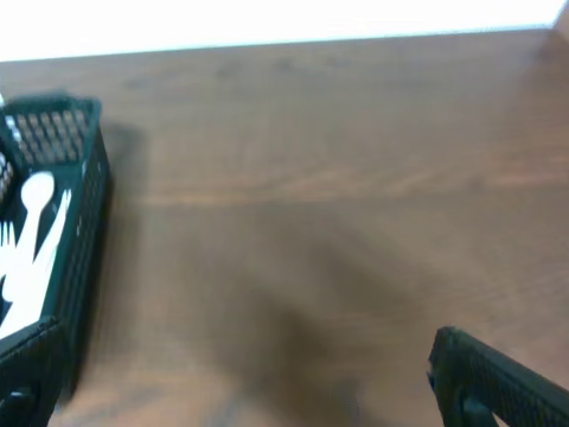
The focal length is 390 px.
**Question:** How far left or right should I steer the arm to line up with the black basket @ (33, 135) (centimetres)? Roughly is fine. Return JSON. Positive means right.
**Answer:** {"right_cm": -23}

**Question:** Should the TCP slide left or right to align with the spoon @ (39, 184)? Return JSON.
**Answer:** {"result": "left"}

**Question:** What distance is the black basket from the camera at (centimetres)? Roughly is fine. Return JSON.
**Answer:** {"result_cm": 41}

